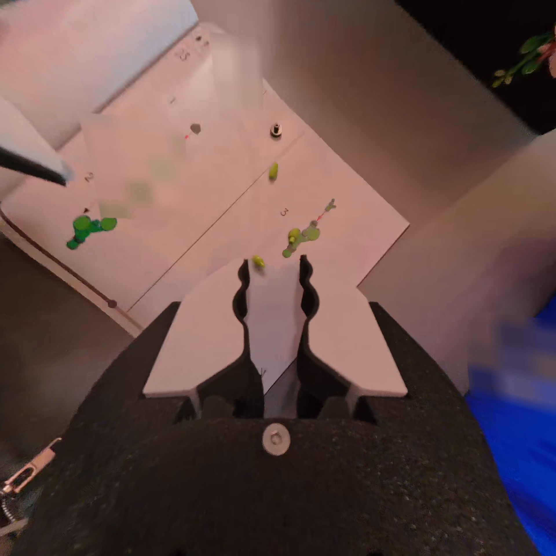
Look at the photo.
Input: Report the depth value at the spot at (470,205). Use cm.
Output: about 16.7 cm
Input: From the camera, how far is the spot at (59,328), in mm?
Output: about 138 mm
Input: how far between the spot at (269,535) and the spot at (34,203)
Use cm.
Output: about 19.6 cm
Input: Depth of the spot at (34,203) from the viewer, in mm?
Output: about 140 mm
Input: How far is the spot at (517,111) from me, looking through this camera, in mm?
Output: about 171 mm
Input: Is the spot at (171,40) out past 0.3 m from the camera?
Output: no
